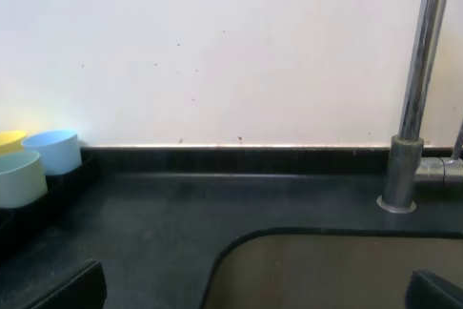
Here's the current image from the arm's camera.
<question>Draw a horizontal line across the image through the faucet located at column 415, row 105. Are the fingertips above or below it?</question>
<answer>Below</answer>
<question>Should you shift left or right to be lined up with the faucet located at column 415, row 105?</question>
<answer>Right</answer>
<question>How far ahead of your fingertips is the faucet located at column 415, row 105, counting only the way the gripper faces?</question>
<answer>275 mm</answer>
